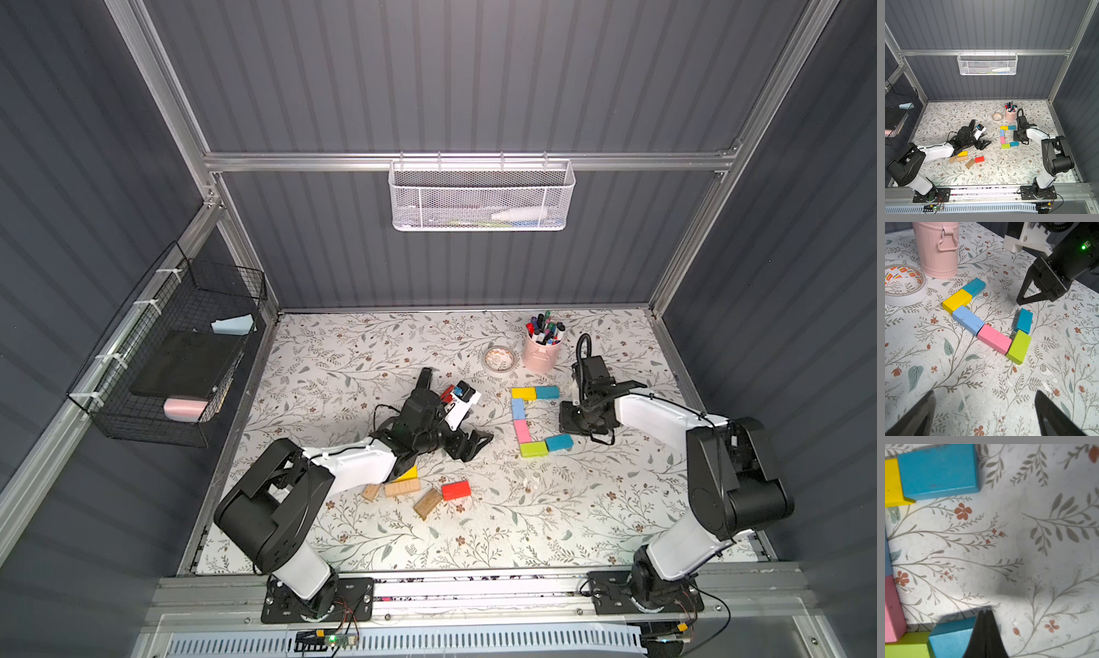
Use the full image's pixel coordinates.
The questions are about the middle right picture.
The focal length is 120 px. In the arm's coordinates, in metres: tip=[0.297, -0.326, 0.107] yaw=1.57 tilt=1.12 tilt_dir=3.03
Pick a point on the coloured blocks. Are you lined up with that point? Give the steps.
Coloured blocks: at (994, 339)
Going straight down, the gripper lands at: (970, 408)
Gap right in the image ≈ 0.035 m
Gap up in the image ≈ 0.099 m
Image right, in the arm's axes = (cos(yaw), sin(yaw)) = (cos(1.57), sin(1.57)) = (0.001, 1.000)
Image up, in the arm's axes = (-sin(yaw), cos(yaw)) = (-1.000, 0.001)
Move = gap right * image right + gap up * image up = 0.035 * (0.001, 1.000) + 0.099 * (-1.000, 0.001) = (-0.099, 0.035) m
New position = tip + move = (0.297, -0.326) + (-0.099, 0.035) = (0.198, -0.291) m
Length of the move = sqrt((-0.099)^2 + 0.035^2) = 0.105 m
Lined up (within 0.02 m)? 0.105 >= 0.02, so no
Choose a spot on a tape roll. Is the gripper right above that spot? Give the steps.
Tape roll: at (900, 297)
Going straight down, the gripper lands at: (970, 408)
Gap right in the image ≈ -0.138 m
Gap up in the image ≈ 0.153 m
Image right, in the arm's axes = (cos(yaw), sin(yaw)) = (cos(1.57), sin(1.57)) = (0.001, 1.000)
Image up, in the arm's axes = (-sin(yaw), cos(yaw)) = (-1.000, 0.001)
Move = gap right * image right + gap up * image up = -0.138 * (0.001, 1.000) + 0.153 * (-1.000, 0.001) = (-0.153, -0.138) m
New position = tip + move = (0.297, -0.326) + (-0.153, -0.138) = (0.144, -0.464) m
Length of the move = sqrt((-0.153)^2 + (-0.138)^2) = 0.206 m
Lined up (within 0.02 m)? 0.206 >= 0.02, so no
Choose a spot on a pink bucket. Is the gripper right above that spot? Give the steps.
Pink bucket: at (937, 249)
Going straight down, the gripper lands at: (970, 408)
Gap right in the image ≈ -0.093 m
Gap up in the image ≈ 0.249 m
Image right, in the arm's axes = (cos(yaw), sin(yaw)) = (cos(1.57), sin(1.57)) = (0.001, 1.000)
Image up, in the arm's axes = (-sin(yaw), cos(yaw)) = (-1.000, 0.001)
Move = gap right * image right + gap up * image up = -0.093 * (0.001, 1.000) + 0.249 * (-1.000, 0.001) = (-0.249, -0.093) m
New position = tip + move = (0.297, -0.326) + (-0.249, -0.093) = (0.048, -0.419) m
Length of the move = sqrt((-0.249)^2 + (-0.093)^2) = 0.266 m
Lined up (within 0.02 m)? 0.266 >= 0.02, so no
